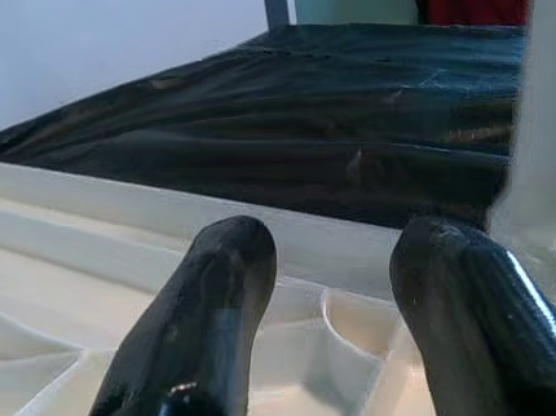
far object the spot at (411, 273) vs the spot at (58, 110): the spot at (58, 110)
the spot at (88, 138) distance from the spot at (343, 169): 265 mm
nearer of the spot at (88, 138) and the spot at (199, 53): the spot at (88, 138)
